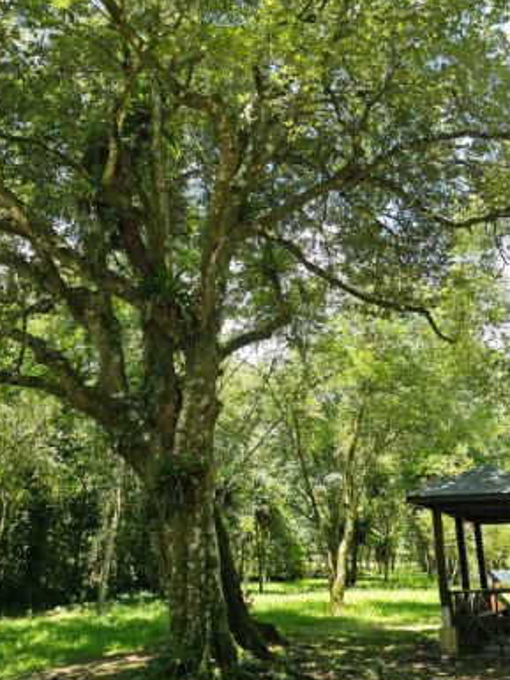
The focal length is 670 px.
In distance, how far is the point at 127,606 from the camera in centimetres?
2038

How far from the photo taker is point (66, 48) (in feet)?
26.1

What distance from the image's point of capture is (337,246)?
11.4 meters

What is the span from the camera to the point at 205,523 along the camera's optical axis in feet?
26.3

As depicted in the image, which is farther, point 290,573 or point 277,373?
point 290,573

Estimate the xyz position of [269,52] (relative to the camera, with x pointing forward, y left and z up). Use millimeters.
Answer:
(7100, -154, 3146)

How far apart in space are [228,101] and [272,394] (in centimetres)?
982

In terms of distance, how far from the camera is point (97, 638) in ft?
46.7

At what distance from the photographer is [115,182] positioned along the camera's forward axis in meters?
9.33

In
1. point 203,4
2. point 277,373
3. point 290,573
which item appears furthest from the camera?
point 290,573

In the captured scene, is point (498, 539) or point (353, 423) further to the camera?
point (498, 539)

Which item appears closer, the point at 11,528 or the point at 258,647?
the point at 258,647

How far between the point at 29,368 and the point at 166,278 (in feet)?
15.0

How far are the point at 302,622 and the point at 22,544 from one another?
10048 mm

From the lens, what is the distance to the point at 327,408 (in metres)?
19.3

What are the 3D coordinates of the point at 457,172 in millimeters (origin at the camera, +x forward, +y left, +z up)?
(9851, -3033, 2506)

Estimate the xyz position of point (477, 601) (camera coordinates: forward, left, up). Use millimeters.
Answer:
(12237, -3869, -4500)

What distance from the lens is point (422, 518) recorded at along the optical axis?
33065mm

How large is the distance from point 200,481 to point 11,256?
3784 mm

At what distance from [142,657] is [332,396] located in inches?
365

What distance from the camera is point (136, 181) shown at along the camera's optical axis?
9.84 meters

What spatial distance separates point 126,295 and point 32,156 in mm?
2708

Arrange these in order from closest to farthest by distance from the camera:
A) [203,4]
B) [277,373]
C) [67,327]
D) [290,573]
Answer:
1. [203,4]
2. [67,327]
3. [277,373]
4. [290,573]
